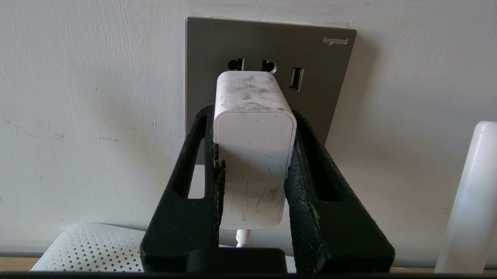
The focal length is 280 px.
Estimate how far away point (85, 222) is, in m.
0.22
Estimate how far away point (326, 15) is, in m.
0.15
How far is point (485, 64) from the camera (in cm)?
16.4
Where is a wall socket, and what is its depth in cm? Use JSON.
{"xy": [328, 93], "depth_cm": 16.4}
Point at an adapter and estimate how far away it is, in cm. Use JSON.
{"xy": [253, 150], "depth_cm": 10.3}
